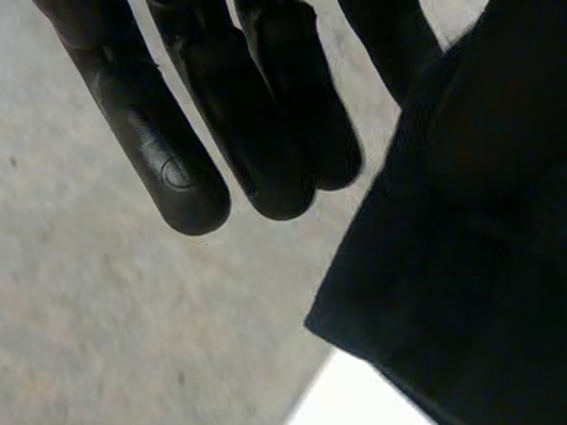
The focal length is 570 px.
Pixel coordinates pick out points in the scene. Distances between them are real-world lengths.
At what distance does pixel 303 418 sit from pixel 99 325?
0.19 metres

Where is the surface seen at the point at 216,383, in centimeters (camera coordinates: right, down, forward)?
(-5.8, 15.1, 50.8)

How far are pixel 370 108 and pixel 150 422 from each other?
351 mm

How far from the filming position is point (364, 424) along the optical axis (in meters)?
0.36

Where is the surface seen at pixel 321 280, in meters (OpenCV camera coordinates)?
(0.036, 0.064, 0.532)

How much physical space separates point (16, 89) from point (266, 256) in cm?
25.1

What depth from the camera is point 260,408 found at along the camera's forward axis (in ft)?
1.68

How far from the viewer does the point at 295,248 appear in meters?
0.53

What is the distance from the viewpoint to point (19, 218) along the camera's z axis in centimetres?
49.1

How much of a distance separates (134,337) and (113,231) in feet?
0.30

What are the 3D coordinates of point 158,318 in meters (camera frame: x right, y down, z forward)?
(-0.106, 0.092, 0.504)

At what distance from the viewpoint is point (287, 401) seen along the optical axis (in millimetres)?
517

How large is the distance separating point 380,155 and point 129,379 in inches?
12.04

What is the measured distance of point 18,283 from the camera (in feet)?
1.60

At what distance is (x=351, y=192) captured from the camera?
54.7 centimetres

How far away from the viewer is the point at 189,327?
1.667 feet

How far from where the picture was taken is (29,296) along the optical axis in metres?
0.49

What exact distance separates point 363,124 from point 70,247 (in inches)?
11.26
